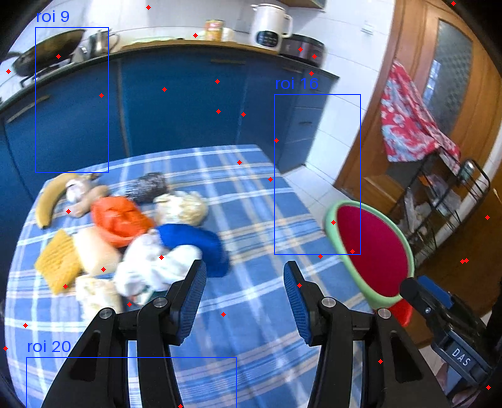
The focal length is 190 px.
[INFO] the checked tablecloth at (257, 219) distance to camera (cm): 28.4
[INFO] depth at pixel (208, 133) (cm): 69.3
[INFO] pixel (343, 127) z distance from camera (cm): 112.0
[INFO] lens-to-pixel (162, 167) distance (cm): 33.9
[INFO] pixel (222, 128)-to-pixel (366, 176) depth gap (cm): 42.8
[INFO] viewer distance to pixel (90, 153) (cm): 41.2
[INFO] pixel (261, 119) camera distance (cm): 84.2
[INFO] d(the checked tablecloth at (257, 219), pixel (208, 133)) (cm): 54.6
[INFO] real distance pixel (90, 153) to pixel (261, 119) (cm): 73.7
